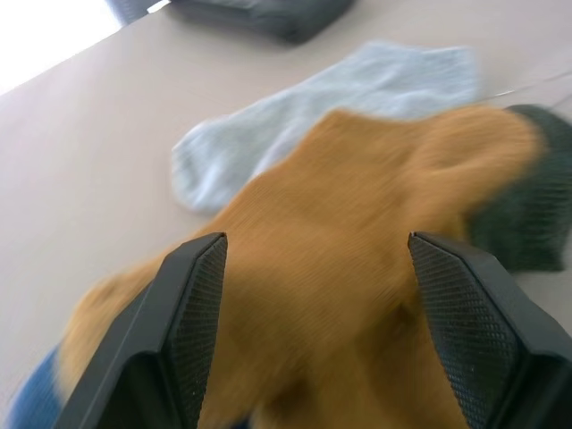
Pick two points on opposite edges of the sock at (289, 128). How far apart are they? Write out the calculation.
Physical size ≈ 19.0 cm
Opposite edges: (172, 179), (469, 51)
Size in pixels = sqrt((469 - 172)^2 + (179 - 51)^2) = 323 px
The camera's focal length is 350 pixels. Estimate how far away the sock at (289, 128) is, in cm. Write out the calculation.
Depth = focal length * physical size / size in pixels = 350 * 19.0 / 323 = 20.6 cm
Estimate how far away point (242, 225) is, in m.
0.13
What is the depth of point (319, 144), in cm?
15.9
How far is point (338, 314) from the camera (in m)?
0.10
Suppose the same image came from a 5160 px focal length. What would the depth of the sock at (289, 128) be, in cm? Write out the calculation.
Depth = focal length * physical size / size in pixels = 5160 * 19.0 / 323 = 303.5 cm
